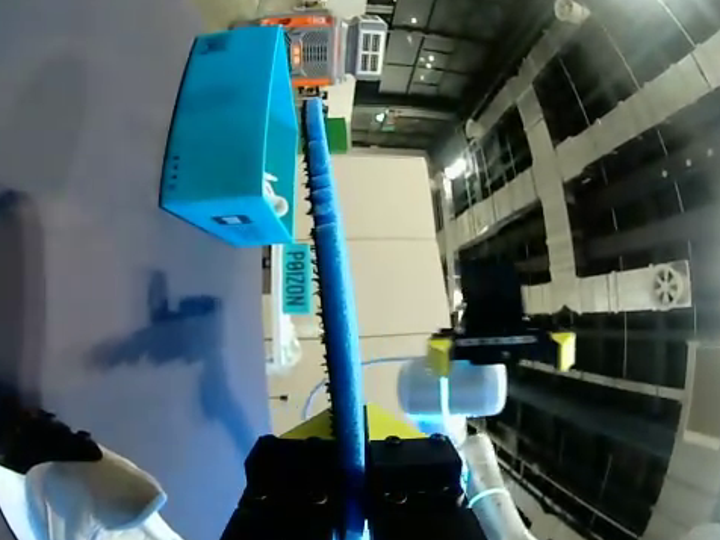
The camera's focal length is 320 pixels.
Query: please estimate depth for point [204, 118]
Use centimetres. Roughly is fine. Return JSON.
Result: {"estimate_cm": 35}
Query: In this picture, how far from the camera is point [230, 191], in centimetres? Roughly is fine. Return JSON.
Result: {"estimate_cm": 35}
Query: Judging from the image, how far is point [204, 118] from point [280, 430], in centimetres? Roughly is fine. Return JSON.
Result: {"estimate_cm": 207}
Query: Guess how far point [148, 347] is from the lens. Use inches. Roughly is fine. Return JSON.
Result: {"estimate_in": 12}
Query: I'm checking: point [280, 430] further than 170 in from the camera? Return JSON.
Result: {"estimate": false}
